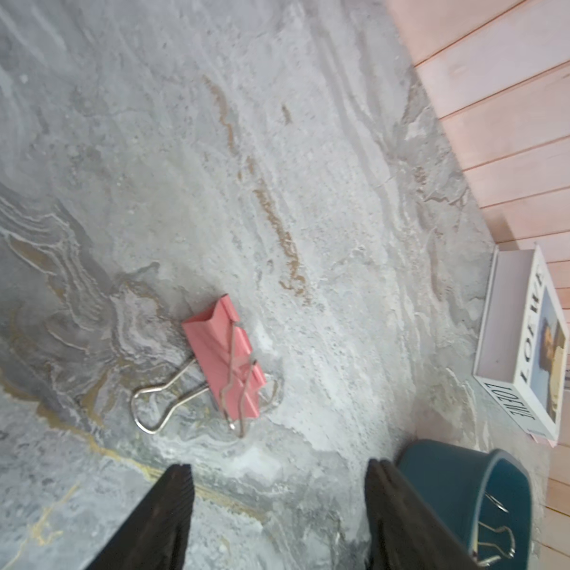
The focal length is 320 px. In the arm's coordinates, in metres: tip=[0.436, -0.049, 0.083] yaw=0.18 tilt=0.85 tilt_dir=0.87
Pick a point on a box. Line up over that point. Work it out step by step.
Box: pixel (523, 345)
Where the gripper would land: (182, 414)
Gap right in the image ≈ 0.377 m
Gap up in the image ≈ 0.001 m
Image right, in the arm's axes = (cos(yaw), sin(yaw)) = (cos(0.18), sin(0.18)) = (0.984, 0.179)
Image up, in the arm's axes = (-sin(yaw), cos(yaw)) = (-0.179, 0.984)
Move = gap right × image right + gap up × image up = 0.377 × (0.984, 0.179) + 0.001 × (-0.179, 0.984) = (0.371, 0.068) m
Target = tip + move = (0.436, -0.049) + (0.371, 0.068) = (0.807, 0.019) m
Length of the move = √(0.371² + 0.068²) = 0.377 m
Lined up already (within 0.02 m)? 0.377 ≥ 0.02, so no
